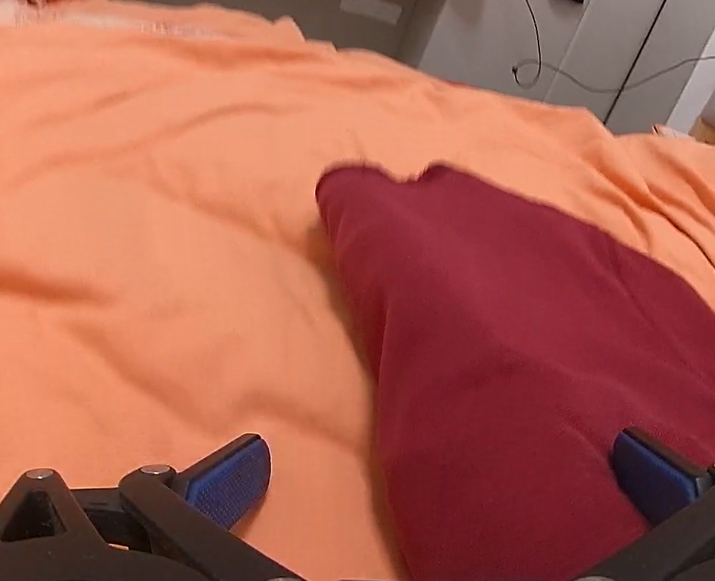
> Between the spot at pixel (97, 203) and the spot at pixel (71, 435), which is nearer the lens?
spot at pixel (71, 435)
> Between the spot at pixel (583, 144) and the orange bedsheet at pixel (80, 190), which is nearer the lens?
orange bedsheet at pixel (80, 190)
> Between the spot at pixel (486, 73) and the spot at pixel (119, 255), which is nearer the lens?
spot at pixel (119, 255)
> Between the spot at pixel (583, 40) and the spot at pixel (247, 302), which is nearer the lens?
spot at pixel (247, 302)
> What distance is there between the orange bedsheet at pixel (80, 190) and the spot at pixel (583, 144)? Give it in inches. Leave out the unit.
20.5
